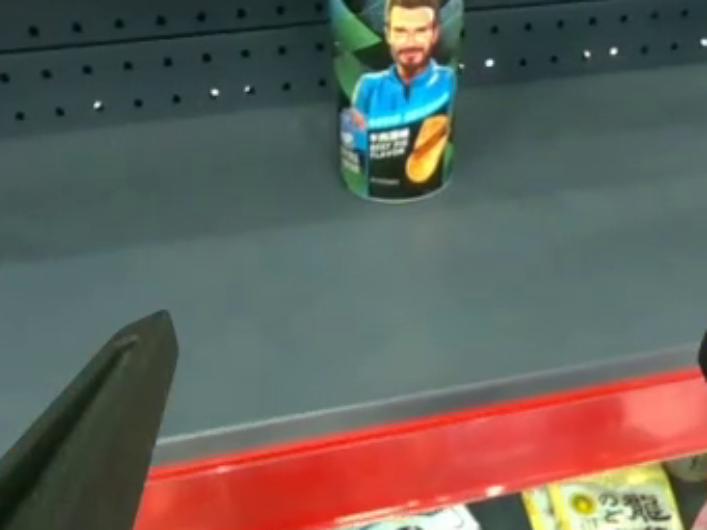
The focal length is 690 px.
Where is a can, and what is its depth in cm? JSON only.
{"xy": [396, 21], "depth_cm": 31.7}
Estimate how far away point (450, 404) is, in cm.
27.4
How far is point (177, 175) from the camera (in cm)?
41.5
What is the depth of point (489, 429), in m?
0.276
